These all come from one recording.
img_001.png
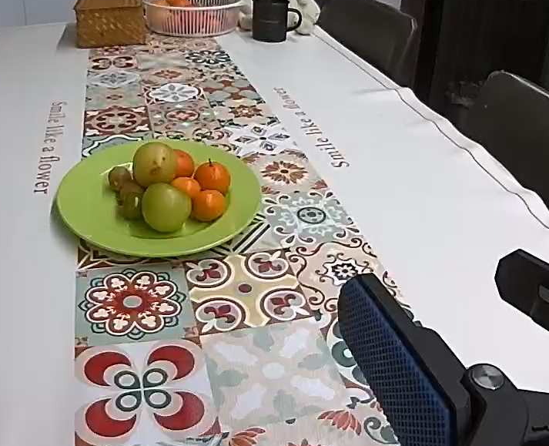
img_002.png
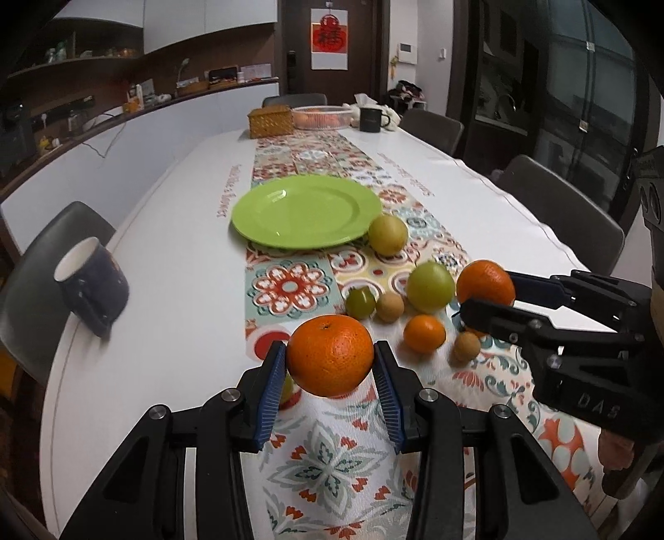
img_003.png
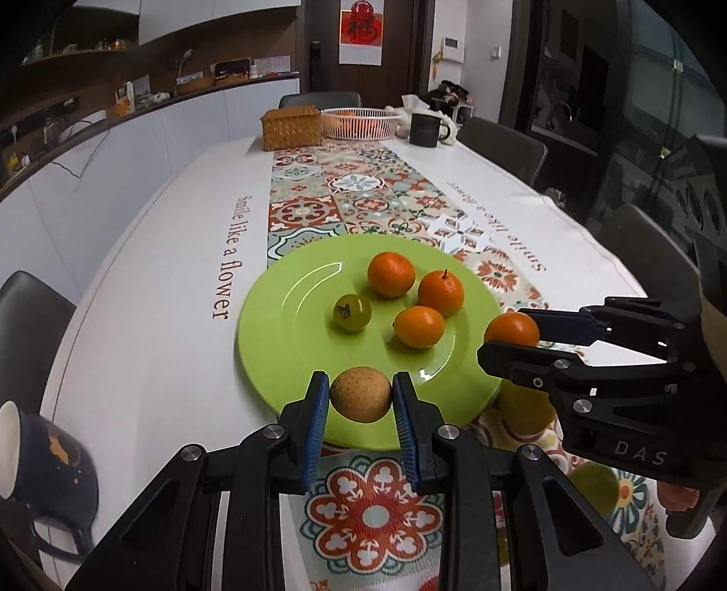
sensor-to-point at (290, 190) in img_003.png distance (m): 0.429
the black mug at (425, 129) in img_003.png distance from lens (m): 0.651
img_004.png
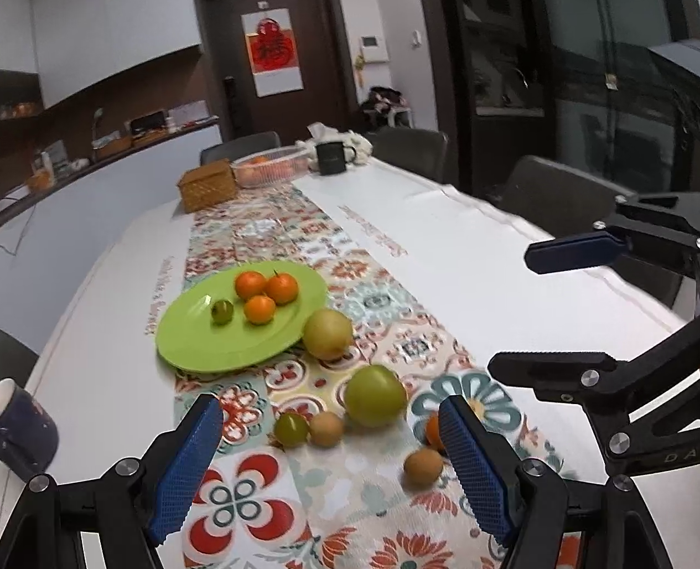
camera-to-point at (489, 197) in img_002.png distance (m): 0.468
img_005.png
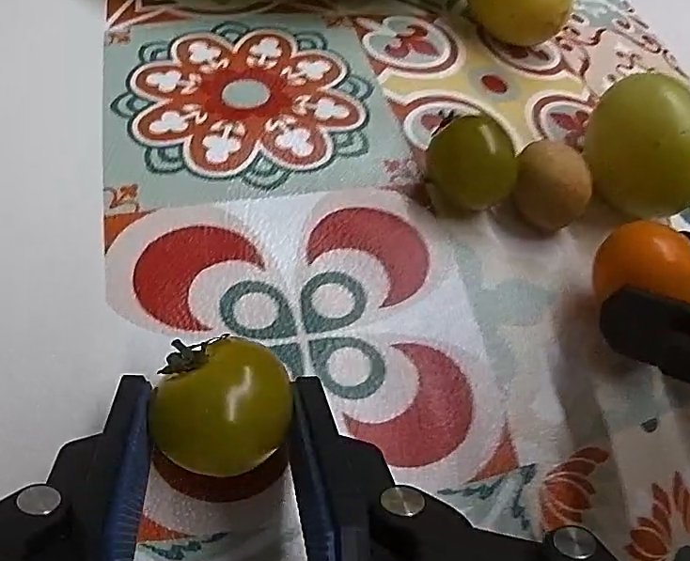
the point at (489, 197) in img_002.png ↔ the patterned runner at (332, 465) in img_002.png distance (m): 0.576
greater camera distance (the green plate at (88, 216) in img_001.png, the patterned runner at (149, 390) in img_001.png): green plate
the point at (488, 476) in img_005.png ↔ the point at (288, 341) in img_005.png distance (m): 0.063
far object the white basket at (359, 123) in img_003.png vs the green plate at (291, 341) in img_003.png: white basket
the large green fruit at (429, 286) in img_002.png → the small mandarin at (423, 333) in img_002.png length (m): 0.046
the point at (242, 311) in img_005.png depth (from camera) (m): 0.150
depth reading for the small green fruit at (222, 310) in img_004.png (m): 0.386
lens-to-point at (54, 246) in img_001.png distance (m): 0.432
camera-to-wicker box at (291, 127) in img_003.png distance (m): 0.595
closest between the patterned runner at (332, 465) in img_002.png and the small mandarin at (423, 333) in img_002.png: patterned runner
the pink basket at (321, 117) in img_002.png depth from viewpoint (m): 0.821
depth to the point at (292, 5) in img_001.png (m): 1.133
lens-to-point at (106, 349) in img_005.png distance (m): 0.137
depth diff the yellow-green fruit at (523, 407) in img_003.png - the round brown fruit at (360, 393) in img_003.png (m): 0.040
